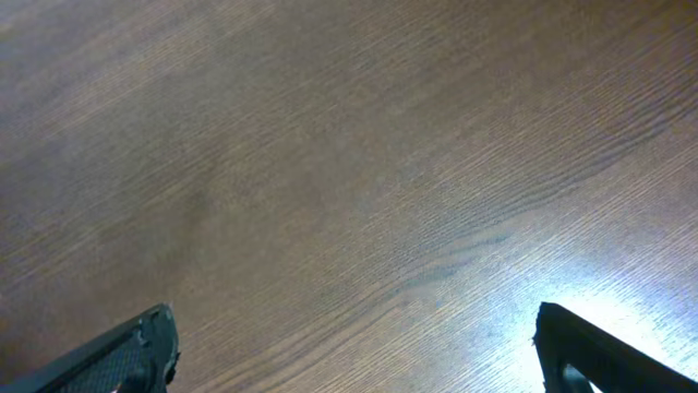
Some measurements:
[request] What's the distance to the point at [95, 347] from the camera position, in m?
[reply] 0.071 meters
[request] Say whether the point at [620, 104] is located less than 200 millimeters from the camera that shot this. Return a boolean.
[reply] False
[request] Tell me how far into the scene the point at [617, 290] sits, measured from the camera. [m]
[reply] 0.280 meters
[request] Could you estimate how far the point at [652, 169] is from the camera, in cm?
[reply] 29.5 centimeters
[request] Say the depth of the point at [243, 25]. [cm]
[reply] 31.6 centimeters
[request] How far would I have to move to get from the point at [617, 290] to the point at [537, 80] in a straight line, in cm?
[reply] 18.6 centimeters
